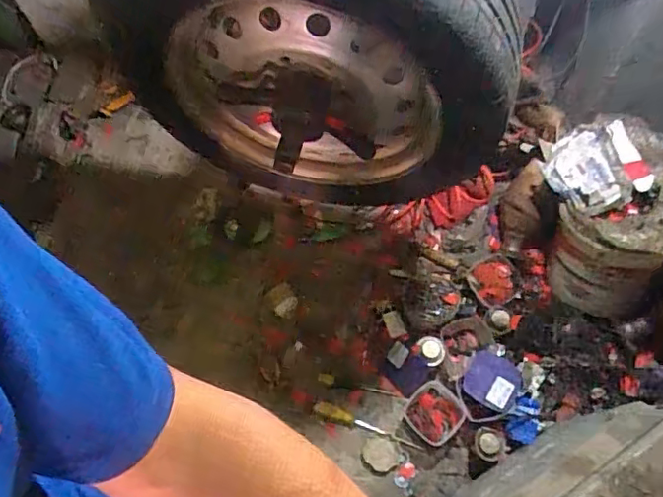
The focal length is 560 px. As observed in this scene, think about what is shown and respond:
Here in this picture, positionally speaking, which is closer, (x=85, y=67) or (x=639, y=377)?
(x=639, y=377)

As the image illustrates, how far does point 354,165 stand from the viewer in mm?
1012

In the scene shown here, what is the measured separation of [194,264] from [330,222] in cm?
37.7

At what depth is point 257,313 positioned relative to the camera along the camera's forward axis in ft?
4.75

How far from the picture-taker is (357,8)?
72.8 cm

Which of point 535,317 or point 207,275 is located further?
point 207,275

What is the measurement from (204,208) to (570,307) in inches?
38.34

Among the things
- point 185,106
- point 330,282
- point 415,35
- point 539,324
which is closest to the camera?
point 415,35

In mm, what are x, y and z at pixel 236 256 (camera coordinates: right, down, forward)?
(-254, 22, 1493)

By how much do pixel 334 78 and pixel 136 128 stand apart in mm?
930

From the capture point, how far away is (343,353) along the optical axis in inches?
54.46

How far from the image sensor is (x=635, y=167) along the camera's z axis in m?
1.20

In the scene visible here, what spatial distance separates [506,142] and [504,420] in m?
0.79

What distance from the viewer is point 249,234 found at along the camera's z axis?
1502 millimetres

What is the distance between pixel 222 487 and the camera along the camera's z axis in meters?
0.33

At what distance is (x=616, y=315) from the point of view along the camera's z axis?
1.34 metres

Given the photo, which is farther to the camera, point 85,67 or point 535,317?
point 85,67

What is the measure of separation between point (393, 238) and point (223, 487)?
1.20m

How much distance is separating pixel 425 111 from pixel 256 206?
749 millimetres

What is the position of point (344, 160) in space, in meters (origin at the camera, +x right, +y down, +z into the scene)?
(0.024, -0.158, 1.001)

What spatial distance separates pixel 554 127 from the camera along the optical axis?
1.42 meters

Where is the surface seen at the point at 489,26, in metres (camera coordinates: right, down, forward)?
(0.205, -0.288, 0.724)

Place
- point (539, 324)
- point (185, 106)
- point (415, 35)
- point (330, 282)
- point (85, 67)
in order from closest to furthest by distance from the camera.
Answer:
point (415, 35) < point (185, 106) < point (539, 324) < point (330, 282) < point (85, 67)
